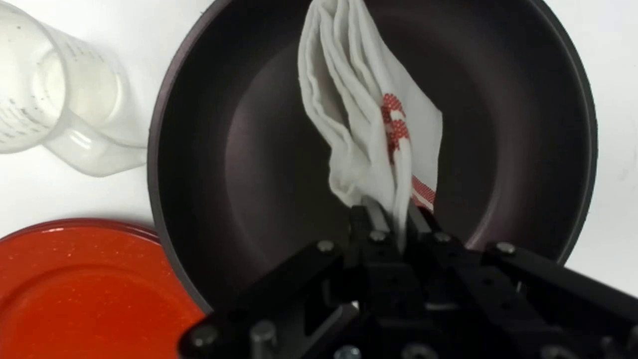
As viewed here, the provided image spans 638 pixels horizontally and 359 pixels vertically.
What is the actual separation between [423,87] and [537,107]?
0.287ft

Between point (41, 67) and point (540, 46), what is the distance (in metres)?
0.360

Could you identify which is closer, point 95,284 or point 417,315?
point 417,315

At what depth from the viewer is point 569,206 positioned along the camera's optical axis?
27.4 centimetres

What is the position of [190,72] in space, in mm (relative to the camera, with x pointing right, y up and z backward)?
(-90, 76, -255)

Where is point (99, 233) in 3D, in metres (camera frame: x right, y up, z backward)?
(-0.169, -0.040, -0.282)

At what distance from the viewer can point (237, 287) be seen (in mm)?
294

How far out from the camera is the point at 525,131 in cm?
29.8

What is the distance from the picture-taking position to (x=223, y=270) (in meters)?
0.291

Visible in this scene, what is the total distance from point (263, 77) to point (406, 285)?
0.760 ft

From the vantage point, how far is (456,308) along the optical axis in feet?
0.329

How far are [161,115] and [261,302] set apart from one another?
0.632 ft

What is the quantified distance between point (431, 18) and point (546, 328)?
257 millimetres

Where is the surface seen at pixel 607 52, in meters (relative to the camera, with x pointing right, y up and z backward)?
(0.243, 0.109, -0.309)

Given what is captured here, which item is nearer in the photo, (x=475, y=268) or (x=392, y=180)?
(x=475, y=268)

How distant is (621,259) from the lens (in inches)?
13.65

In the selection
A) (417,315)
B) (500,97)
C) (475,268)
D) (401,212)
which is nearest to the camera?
(417,315)

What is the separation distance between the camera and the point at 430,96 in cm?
30.4

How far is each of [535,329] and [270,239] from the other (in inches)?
9.87

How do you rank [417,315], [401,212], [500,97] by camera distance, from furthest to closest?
[500,97]
[401,212]
[417,315]

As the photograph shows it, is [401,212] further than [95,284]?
No

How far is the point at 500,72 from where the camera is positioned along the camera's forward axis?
0.945 feet

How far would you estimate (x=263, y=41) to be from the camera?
0.277 meters
